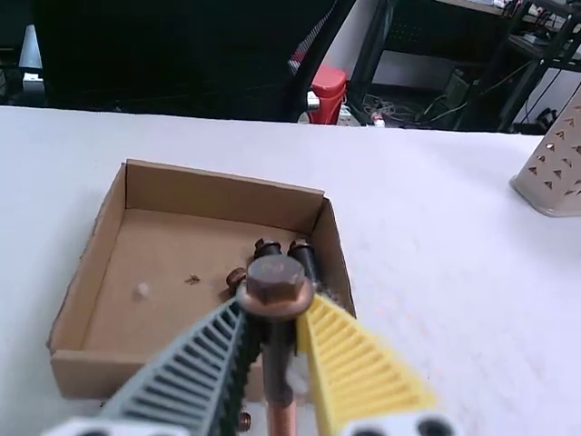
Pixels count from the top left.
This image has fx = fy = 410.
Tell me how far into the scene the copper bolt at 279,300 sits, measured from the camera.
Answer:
approximately 0.114 m
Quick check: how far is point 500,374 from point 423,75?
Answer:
approximately 2.250 m
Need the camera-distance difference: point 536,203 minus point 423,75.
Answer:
approximately -1.801 m
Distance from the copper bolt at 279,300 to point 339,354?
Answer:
approximately 0.024 m
